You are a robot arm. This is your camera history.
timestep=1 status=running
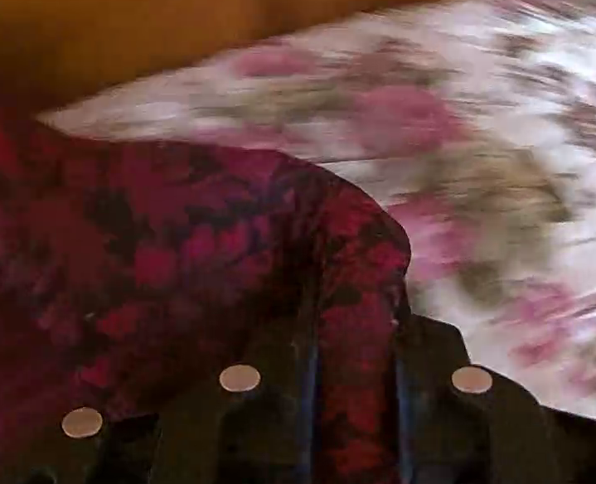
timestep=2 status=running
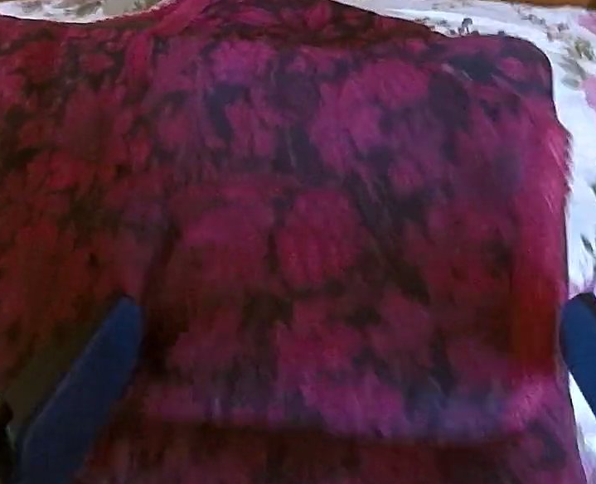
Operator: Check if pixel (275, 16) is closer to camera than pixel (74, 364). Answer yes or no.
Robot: no
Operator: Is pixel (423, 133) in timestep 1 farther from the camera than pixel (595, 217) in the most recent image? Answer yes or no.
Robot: yes
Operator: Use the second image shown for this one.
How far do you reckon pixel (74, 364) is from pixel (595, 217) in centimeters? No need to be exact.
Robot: 18
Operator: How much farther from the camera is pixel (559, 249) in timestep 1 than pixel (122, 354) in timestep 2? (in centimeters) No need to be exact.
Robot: 14
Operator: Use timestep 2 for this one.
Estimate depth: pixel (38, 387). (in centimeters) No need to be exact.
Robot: 8
